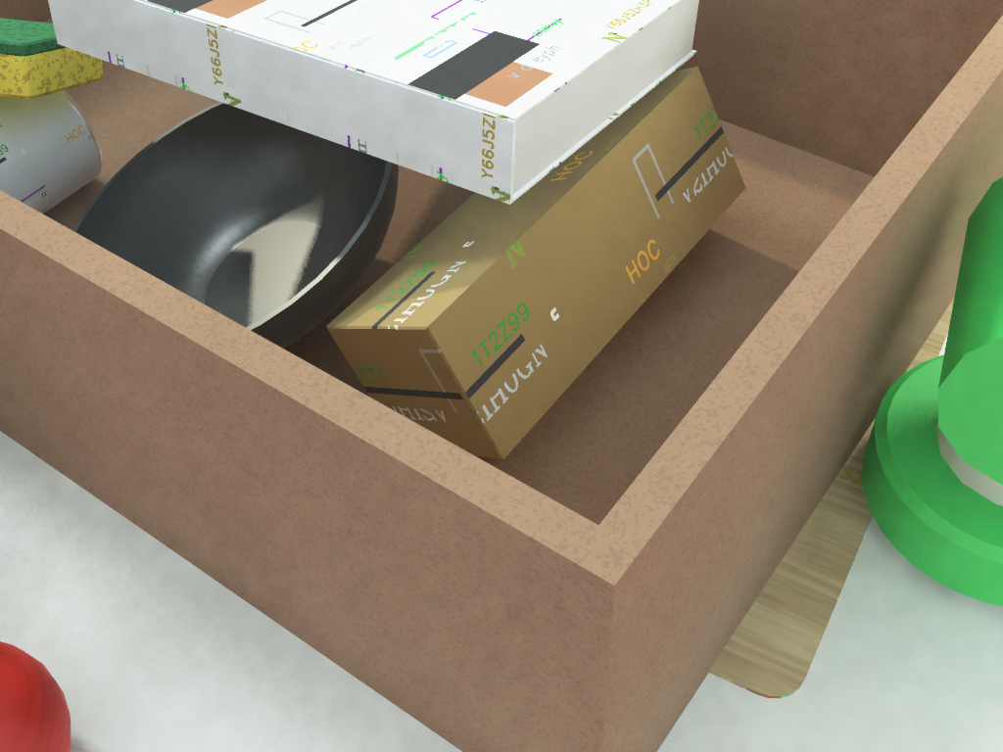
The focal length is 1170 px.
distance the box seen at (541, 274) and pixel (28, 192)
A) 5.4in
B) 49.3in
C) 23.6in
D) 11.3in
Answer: D) 11.3in
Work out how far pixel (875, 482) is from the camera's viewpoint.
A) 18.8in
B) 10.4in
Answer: A) 18.8in
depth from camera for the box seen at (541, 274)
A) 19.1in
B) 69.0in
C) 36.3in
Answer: A) 19.1in
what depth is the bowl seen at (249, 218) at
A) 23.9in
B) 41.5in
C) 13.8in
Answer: A) 23.9in
